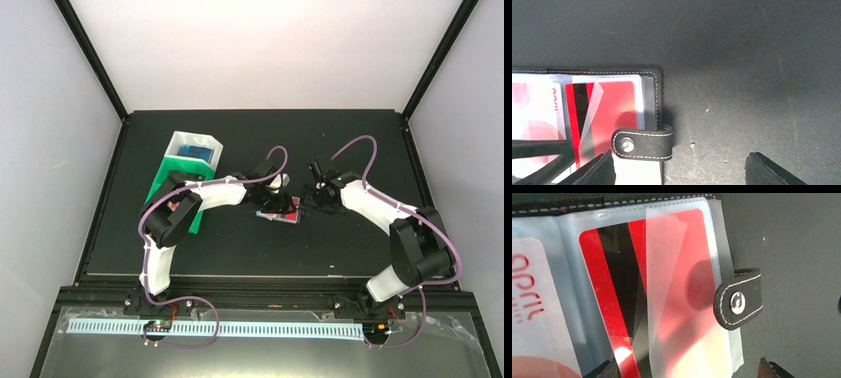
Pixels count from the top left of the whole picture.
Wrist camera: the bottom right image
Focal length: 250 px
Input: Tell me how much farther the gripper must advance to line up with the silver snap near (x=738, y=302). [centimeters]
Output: Roughly 2.1 centimeters ahead of the tips.
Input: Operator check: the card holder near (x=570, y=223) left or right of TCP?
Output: The answer is left.
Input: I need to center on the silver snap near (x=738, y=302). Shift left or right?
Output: Going by the photo, right.
